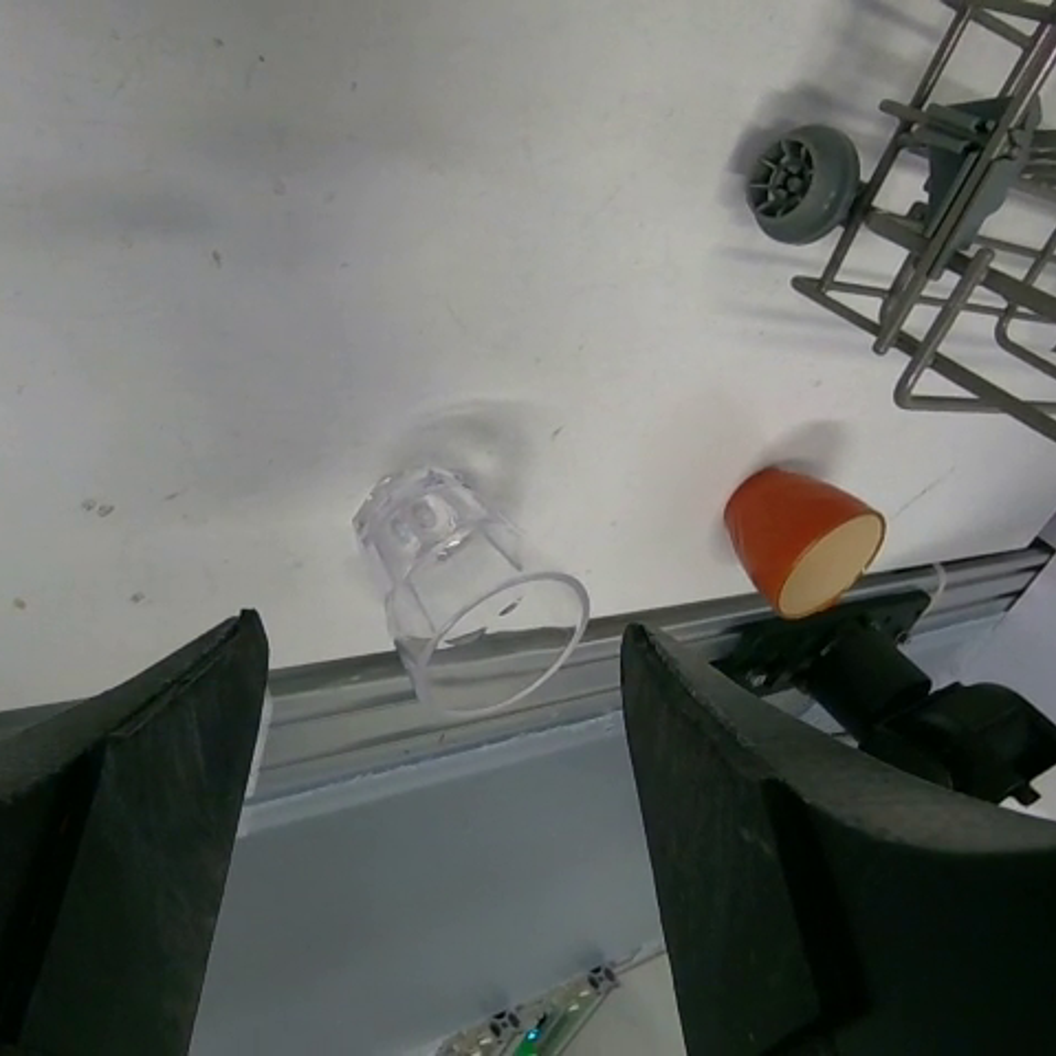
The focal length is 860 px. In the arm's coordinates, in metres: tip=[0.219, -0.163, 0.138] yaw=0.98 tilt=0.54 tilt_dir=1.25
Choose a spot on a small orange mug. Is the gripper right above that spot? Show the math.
Small orange mug: pixel (804, 537)
Going straight down, the gripper lands at: (215, 312)
Gap right in the picture ~ 0.221 m
Gap up in the picture ~ -0.146 m
Picture right, in the arm's axes = (cos(yaw), sin(yaw)) = (cos(0.98), sin(0.98)) = (0.557, 0.830)
Picture up, in the arm's axes = (-sin(yaw), cos(yaw)) = (-0.830, 0.557)
Move = gap right * picture right + gap up * picture up = 0.221 * (0.557, 0.830) + (-0.146) * (-0.830, 0.557) = (0.244, 0.102) m
Goal = tip + move = (0.219, -0.163) + (0.244, 0.102) = (0.463, -0.061) m
Distance to move = sqrt(0.244**2 + 0.102**2) = 0.264 m
Lined up (within 0.02 m)? 0.264 >= 0.02, so no
